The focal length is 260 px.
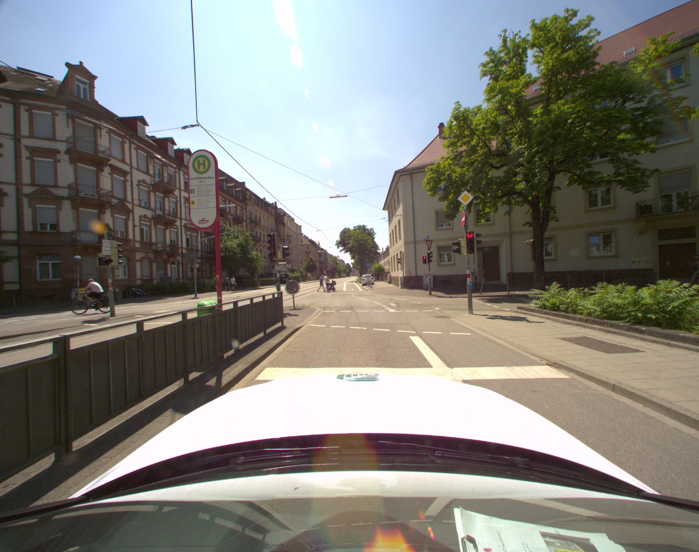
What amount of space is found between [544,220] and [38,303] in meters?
36.1

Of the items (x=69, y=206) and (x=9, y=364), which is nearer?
(x=9, y=364)

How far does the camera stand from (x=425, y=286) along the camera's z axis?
22317mm

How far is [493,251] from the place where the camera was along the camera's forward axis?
21.0 meters

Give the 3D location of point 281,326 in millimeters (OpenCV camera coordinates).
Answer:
(-2039, 1453, 7363)

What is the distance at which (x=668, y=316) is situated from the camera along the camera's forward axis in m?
5.25

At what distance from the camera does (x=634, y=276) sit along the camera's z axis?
1585 cm

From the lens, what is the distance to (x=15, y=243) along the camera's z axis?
1961 centimetres

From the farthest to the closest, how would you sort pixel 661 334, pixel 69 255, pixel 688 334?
pixel 69 255
pixel 661 334
pixel 688 334

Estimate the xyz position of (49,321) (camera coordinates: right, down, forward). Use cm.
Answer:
(-1284, 196, 1101)

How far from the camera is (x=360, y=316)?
989 centimetres

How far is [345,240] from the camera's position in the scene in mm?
61008

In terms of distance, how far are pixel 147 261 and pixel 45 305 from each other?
30.1 feet

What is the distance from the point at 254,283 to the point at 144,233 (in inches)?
633

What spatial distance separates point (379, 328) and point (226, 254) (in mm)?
32535

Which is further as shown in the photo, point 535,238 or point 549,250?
point 549,250

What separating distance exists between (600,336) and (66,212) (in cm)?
3255

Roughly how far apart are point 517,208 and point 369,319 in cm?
1691

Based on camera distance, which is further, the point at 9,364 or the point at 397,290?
the point at 397,290

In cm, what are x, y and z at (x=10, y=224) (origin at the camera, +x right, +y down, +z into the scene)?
(-2571, -367, 1957)

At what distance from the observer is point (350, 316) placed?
31.7 feet

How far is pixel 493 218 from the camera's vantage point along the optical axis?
66.7 feet

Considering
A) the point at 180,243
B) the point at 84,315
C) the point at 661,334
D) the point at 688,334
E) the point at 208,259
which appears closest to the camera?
the point at 688,334
